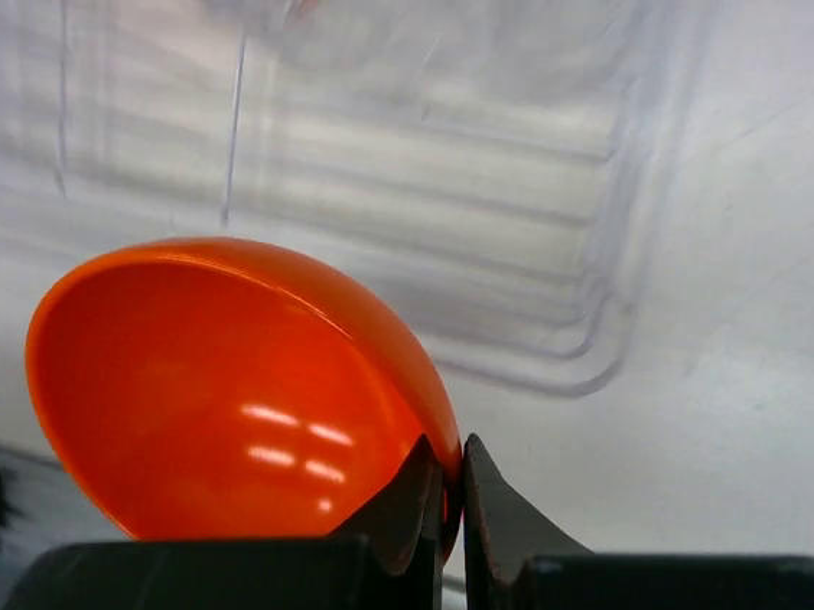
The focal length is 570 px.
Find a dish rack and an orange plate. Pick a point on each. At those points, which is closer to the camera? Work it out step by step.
Dish rack: at (468, 155), depth ~ 28.5 cm
Orange plate: at (228, 388), depth ~ 17.1 cm
Compare the depths: 17.1 < 28.5
Closer: orange plate
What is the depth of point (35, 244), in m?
0.36
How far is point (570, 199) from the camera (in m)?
0.28
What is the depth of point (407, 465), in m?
0.11
